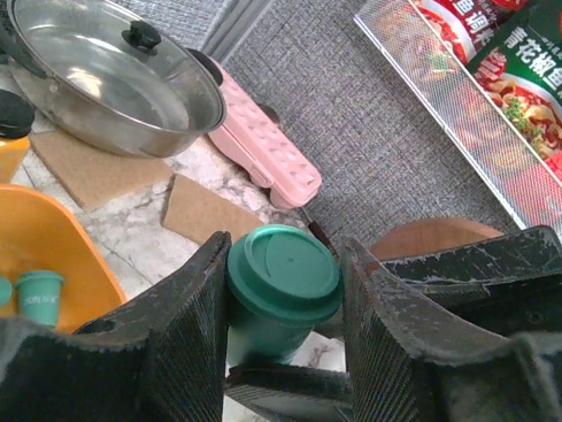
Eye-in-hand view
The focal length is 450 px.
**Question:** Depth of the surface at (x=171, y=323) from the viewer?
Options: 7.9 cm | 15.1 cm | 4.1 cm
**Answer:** 7.9 cm

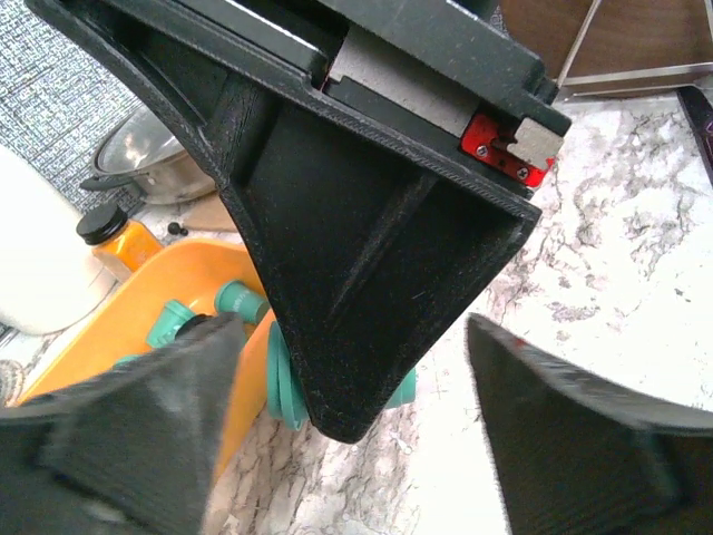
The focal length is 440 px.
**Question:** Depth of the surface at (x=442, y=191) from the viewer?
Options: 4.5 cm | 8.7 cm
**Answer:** 8.7 cm

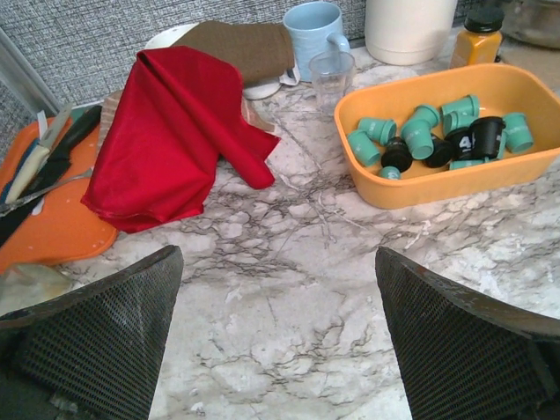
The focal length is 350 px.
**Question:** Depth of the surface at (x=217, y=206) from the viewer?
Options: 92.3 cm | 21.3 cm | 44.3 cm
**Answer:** 44.3 cm

